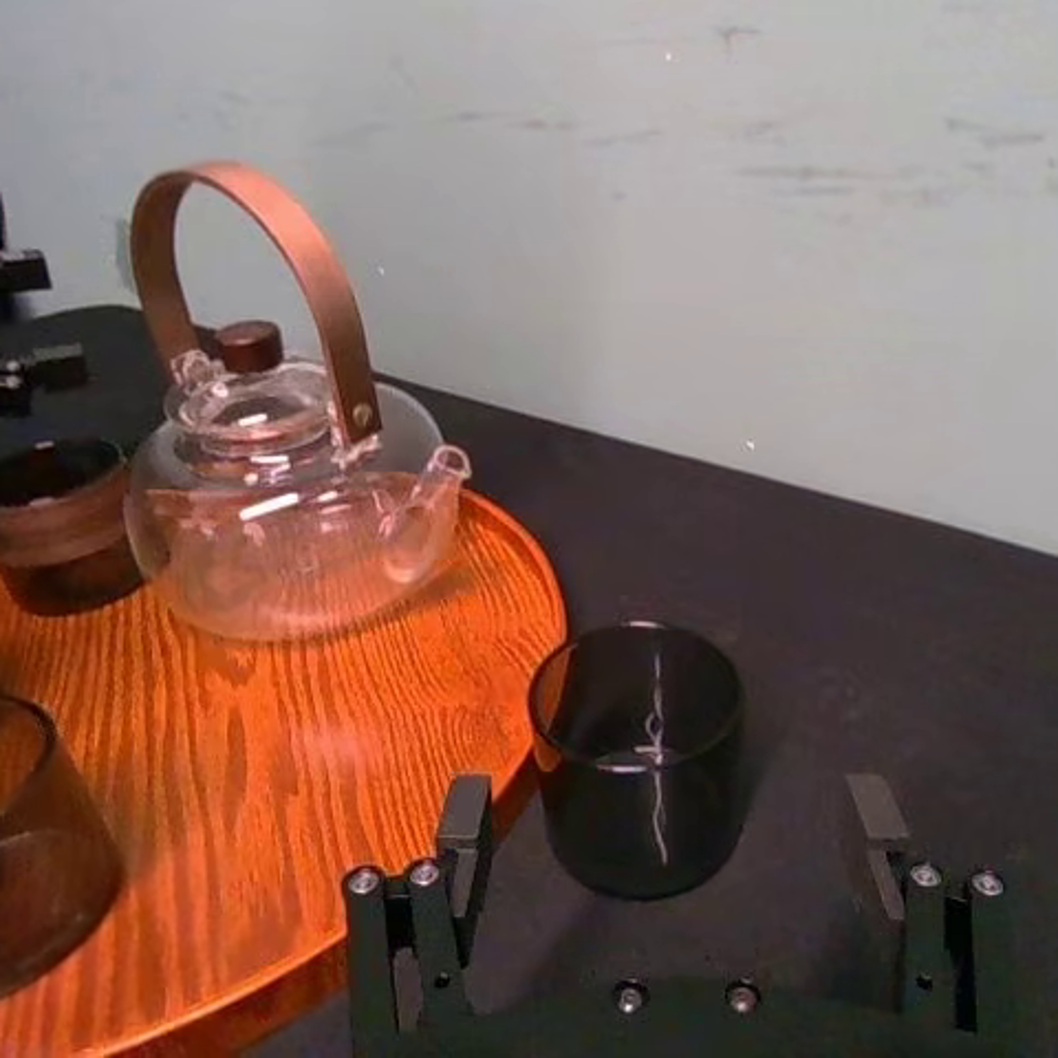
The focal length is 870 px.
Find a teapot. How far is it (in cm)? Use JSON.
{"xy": [292, 505], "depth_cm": 34.5}
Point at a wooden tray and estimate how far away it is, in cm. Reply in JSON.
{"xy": [247, 770], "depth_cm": 31.4}
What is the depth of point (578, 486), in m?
0.492
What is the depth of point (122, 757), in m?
0.322
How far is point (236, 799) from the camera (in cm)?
30.2
